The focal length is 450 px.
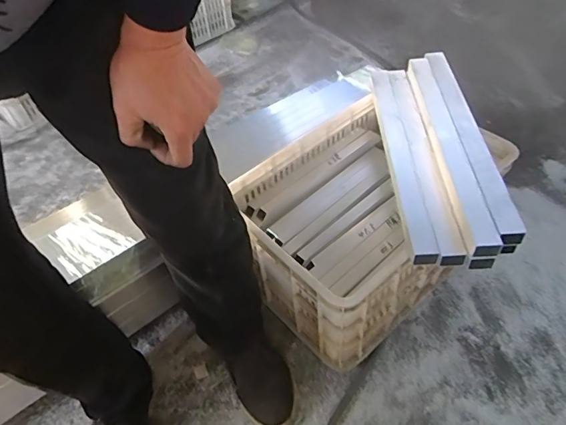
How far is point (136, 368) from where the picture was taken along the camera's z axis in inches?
30.18

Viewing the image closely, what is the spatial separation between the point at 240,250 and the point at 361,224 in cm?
29.0

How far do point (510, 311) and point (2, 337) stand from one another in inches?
35.48

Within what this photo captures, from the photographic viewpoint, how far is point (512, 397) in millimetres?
830

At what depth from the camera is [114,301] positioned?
982mm

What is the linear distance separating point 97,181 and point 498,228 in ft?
3.414

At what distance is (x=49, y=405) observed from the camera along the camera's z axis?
85.8 centimetres

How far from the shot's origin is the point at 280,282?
33.03 inches

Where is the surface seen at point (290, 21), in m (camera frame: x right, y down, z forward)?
(0.027, -0.740, 1.748)

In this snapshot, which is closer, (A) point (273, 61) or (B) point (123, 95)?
(B) point (123, 95)

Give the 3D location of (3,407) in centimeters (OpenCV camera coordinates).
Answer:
(-59.0, 41.1, 95.2)

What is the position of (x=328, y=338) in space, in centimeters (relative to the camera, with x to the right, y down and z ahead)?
(8.2, 22.6, 81.2)

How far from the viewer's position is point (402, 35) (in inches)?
63.50

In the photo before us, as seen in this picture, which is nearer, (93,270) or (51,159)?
(93,270)

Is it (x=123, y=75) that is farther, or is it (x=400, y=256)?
(x=400, y=256)

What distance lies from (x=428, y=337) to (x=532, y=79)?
1008 millimetres

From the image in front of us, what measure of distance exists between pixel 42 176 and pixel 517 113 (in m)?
1.397

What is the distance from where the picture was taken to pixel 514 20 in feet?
5.227

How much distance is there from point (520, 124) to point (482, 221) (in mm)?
795

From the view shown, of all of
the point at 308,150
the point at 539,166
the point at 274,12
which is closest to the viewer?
the point at 308,150

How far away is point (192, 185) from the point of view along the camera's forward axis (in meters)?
0.529

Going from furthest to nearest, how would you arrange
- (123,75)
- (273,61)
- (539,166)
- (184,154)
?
1. (273,61)
2. (539,166)
3. (184,154)
4. (123,75)

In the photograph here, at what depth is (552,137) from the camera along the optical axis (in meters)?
1.266
